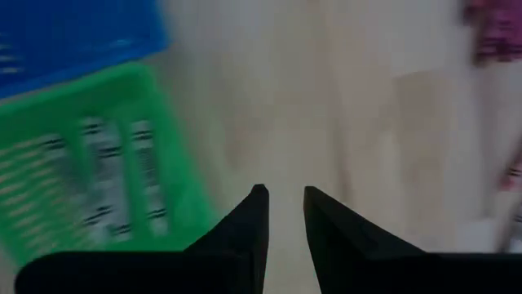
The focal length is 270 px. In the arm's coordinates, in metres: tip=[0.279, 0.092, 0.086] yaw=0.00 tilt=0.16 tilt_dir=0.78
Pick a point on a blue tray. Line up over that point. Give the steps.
Blue tray: pixel (68, 37)
Where the gripper would land: (262, 141)
Offset right in the image ~ -0.125 m
Offset up in the image ~ 0.072 m
Image right, in the arm's axes = (cos(yaw), sin(yaw)) = (cos(0.00), sin(0.00)) = (1.000, 0.000)
Image up, in the arm's axes = (-sin(yaw), cos(yaw)) = (0.000, 1.000)
Move = offset right * image right + offset up * image up = -0.125 * (1.000, 0.000) + 0.072 * (0.000, 1.000) = (-0.125, 0.072) m
Goal = tip + move = (0.279, 0.092) + (-0.125, 0.072) = (0.154, 0.164) m
Length of the move = sqrt((-0.125)**2 + 0.072**2) = 0.144 m
Already lined up (within 0.02 m)? 0.144 >= 0.02, so no
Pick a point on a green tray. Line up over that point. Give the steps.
Green tray: pixel (117, 95)
Where the gripper would land: (262, 141)
Offset right in the image ~ -0.092 m
Offset up in the image ~ 0.037 m
Image right, in the arm's axes = (cos(yaw), sin(yaw)) = (cos(0.00), sin(0.00)) = (1.000, 0.000)
Image up, in the arm's axes = (-sin(yaw), cos(yaw)) = (0.000, 1.000)
Move = offset right * image right + offset up * image up = -0.092 * (1.000, 0.000) + 0.037 * (0.000, 1.000) = (-0.092, 0.037) m
Goal = tip + move = (0.279, 0.092) + (-0.092, 0.037) = (0.187, 0.129) m
Length of the move = sqrt((-0.092)**2 + 0.037**2) = 0.099 m
Already lined up (within 0.02 m)? 0.099 >= 0.02, so no
